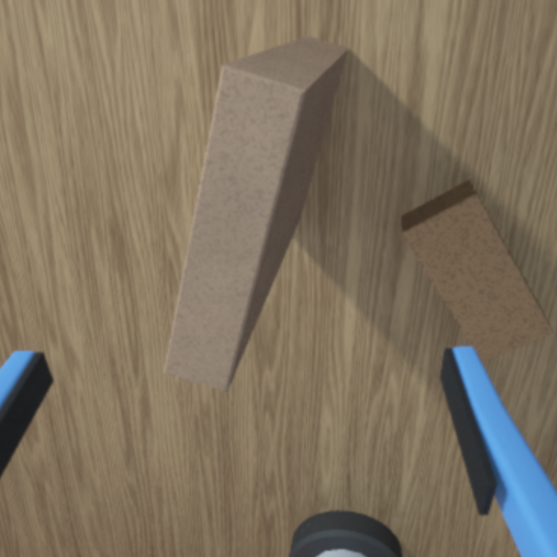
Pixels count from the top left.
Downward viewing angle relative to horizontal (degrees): 60°
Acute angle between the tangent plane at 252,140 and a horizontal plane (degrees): 0°
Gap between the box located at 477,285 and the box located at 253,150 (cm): 5.7 cm
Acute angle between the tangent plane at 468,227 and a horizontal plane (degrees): 0°
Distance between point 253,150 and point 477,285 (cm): 19.4 cm
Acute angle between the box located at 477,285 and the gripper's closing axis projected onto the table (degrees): 57°
